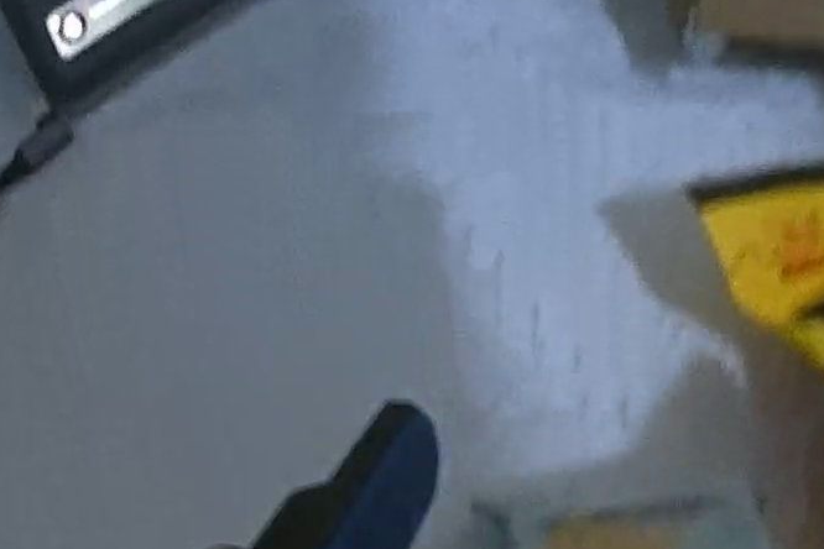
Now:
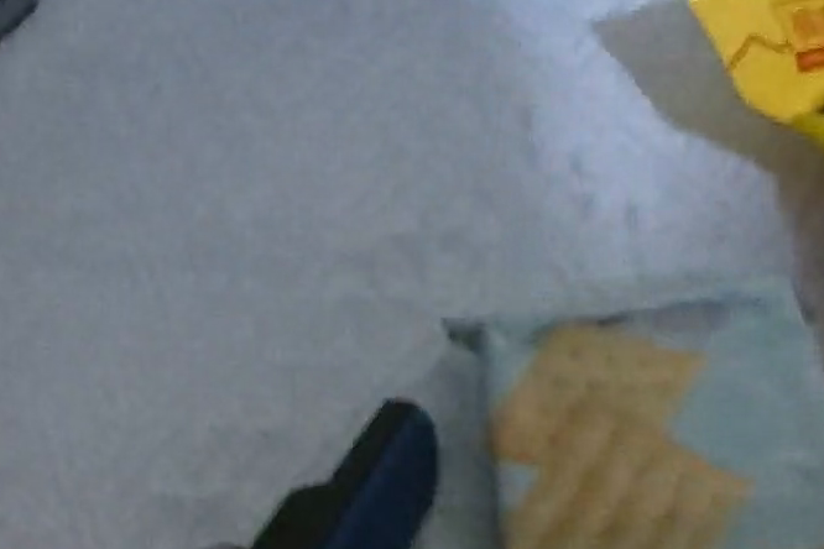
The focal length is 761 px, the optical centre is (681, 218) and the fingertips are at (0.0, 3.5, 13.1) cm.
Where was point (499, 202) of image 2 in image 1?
[512, 393]
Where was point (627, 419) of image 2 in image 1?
out of view
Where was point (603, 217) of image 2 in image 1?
[599, 412]
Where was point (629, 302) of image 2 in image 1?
[621, 496]
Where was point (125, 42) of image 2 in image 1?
[161, 196]
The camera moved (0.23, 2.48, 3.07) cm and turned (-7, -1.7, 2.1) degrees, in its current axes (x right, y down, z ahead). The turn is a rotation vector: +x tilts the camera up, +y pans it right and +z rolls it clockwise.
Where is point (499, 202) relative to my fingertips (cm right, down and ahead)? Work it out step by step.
In image 1: (512, 393)
Lens distortion: too large to triangulate
Depth by eye ~ 14.9 cm
Right of the camera = (x - centre x) * depth / focal length = (499 - 681) * 14.9 / 761 = -3.6 cm
Down from the camera = (y - centre y) * depth / focal length = (202 - 218) * 14.9 / 761 = -0.3 cm
From the fingertips = (right, down, depth) - fingertips = (-3.6, -0.3, 14.9) - (0.0, 3.5, 13.1) = (-3.6, -3.8, 1.8) cm
Between the fingers? no
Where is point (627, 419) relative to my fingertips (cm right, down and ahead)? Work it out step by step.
In image 1: out of view, so can't triangulate
Depth by eye ~ 10.7 cm
Right of the camera = (x - centre x) * depth / focal length = (627 - 681) * 10.7 / 761 = -0.8 cm
Down from the camera = (y - centre y) * depth / focal length = (419 - 218) * 10.7 / 761 = 2.8 cm
From the fingertips = (right, down, depth) - fingertips = (-0.8, 2.8, 10.7) - (0.0, 3.5, 13.1) = (-0.8, -0.7, -2.4) cm
Between the fingers? maybe
